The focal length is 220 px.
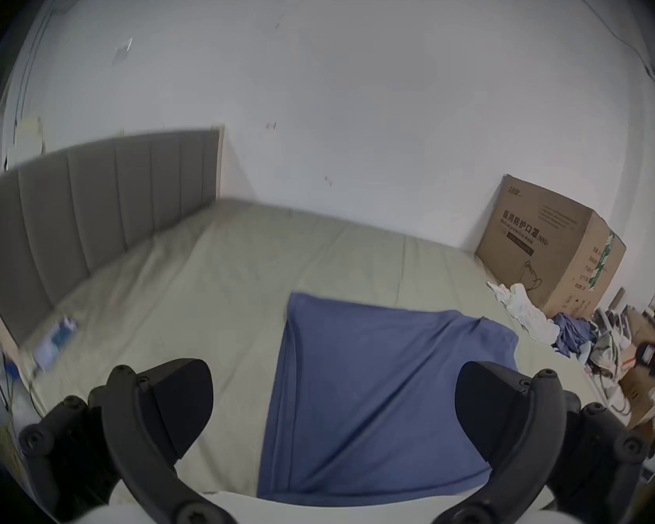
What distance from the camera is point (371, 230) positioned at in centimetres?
105.0

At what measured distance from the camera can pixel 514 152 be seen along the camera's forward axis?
0.829 meters

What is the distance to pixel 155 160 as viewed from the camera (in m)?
0.570

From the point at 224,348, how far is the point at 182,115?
128.3cm

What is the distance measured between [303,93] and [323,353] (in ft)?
3.498

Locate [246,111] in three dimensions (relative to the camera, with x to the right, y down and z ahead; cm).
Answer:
(-41.4, -74.8, 90.9)

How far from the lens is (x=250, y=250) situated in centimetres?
69.1

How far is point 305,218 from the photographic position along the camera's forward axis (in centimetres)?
103.0

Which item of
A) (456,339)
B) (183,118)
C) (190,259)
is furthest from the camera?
(183,118)

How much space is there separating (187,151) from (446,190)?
1.222 metres

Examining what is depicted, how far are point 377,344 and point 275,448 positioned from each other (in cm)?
29.2

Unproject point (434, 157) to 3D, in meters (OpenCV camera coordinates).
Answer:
(0.519, -0.511, 0.936)

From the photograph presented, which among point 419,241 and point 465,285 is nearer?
point 465,285

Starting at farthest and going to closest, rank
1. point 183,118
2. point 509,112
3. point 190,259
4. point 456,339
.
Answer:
point 183,118, point 509,112, point 190,259, point 456,339

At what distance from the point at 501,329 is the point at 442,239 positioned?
75.4cm

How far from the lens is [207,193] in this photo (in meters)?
0.971

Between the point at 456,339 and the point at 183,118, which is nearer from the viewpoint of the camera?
the point at 456,339

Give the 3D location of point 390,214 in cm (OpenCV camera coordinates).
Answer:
(32.4, -24.4, 110.6)

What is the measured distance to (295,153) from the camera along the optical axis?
1.005 metres

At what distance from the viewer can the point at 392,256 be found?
2.780 feet

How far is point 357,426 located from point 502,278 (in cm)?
100.4

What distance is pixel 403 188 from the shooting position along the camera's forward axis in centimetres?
103.2

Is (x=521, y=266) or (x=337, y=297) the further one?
(x=521, y=266)
